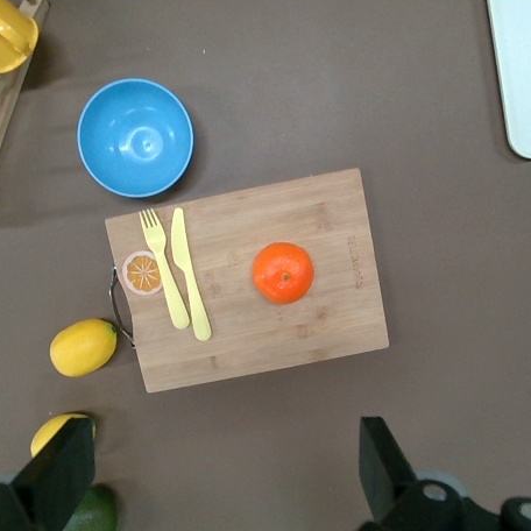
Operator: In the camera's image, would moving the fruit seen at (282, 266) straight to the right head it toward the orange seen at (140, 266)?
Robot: no
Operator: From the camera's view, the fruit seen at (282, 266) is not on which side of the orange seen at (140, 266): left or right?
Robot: left
